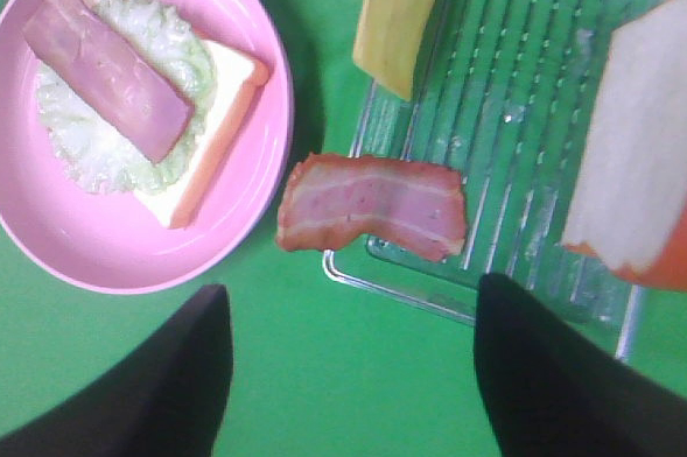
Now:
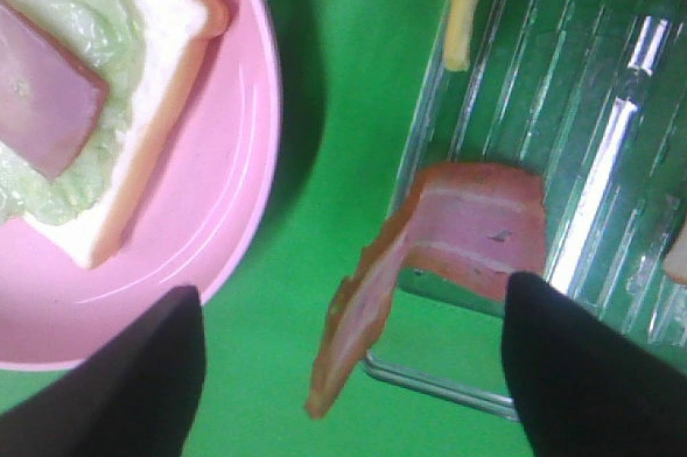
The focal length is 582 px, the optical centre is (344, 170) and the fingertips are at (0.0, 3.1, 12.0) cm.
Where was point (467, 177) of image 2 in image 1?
[409, 171]
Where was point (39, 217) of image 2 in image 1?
[143, 190]
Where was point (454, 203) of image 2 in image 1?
[402, 190]
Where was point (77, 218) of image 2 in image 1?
[166, 191]
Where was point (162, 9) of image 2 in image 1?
[229, 65]
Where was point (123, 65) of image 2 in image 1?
[204, 95]
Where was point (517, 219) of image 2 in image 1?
[445, 202]
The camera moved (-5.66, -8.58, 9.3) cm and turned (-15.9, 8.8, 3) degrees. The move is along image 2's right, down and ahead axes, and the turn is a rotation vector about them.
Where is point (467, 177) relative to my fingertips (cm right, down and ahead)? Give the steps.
Match in image 1: (409, 171)
Lens distortion: small
With the camera's turn undone = (409, 171) rotated by (15.9, -8.8, -3) degrees = (315, 4)
Disparity in y = 4 - 177 = -173 px
Pixels from centre = 4 - 170 = -166 px
Depth = (focal length * move down - pixels from centre * move ahead) / disparity = (582 * (-8.58) - (-166) * 9.3) / (-173) = (-4993.56 - (-1543.8)) / (-173) = -3449.76 / (-173) = 19.9 cm
Right of the camera = (x - centre x) * depth / focal length = (467 - 344) * 19.9 / 582 = 4.2 cm
Down from the camera = (y - centre y) * depth / focal length = (177 - 170) * 19.9 / 582 = 0.2 cm
From the fingertips = (right, down, depth) - fingertips = (4.2, 0.2, 19.9) - (0.0, 3.1, 12.0) = (4.2, -2.9, 7.9) cm
If I closed now, would that point be between the fingertips? no
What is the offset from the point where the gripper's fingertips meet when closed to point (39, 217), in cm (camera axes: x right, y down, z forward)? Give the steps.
Match in image 1: (143, 190)
Lens distortion: small
With the camera's turn undone = (143, 190) rotated by (15.9, -8.8, -3) degrees = (26, 35)
Disparity in y = 35 - 217 = -182 px
Pixels from centre = 35 - 170 = -135 px
Depth = (focal length * move down - pixels from centre * move ahead) / disparity = (582 * (-8.58) - (-135) * 9.3) / (-182) = (-4993.56 - (-1255.5)) / (-182) = -3738.06 / (-182) = 20.5 cm
Right of the camera: about -10.6 cm
Down from the camera: about 1.6 cm
From the fingertips = (right, down, depth) - fingertips = (-10.6, 1.6, 20.5) - (0.0, 3.1, 12.0) = (-10.6, -1.5, 8.5) cm
If I closed now, would that point be between the fingertips? no
